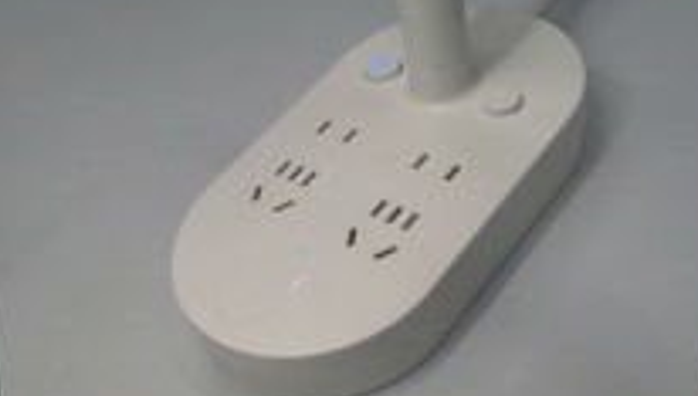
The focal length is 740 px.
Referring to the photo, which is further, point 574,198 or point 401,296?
point 574,198

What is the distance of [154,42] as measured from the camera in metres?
0.41

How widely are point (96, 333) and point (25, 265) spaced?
2.44 inches

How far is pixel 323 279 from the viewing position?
230 millimetres

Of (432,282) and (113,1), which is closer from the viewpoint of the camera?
(432,282)

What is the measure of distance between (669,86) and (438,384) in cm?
15.4

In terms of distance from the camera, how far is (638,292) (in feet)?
0.78

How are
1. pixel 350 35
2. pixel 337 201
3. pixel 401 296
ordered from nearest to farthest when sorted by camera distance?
pixel 401 296 → pixel 337 201 → pixel 350 35

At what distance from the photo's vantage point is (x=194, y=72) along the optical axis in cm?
38.2

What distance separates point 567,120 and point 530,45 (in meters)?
0.04

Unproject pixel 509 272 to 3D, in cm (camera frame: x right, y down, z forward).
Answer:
(5.4, 2.6, 25.4)

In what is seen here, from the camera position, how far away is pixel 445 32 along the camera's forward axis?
0.26 meters

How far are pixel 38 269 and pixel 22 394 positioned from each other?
0.205ft

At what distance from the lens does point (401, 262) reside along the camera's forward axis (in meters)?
0.23

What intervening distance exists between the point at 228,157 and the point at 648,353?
0.19 meters

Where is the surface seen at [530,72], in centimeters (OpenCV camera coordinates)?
(6.4, -4.4, 27.7)

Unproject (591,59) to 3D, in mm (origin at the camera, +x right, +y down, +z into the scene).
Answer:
(99, -57, 321)

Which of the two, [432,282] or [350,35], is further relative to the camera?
[350,35]

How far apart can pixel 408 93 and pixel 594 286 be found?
9.5cm

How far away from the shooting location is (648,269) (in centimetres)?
24.4

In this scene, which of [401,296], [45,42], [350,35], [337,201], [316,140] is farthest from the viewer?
[45,42]

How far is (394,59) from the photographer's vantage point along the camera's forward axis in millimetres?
294

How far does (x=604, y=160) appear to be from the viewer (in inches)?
11.03
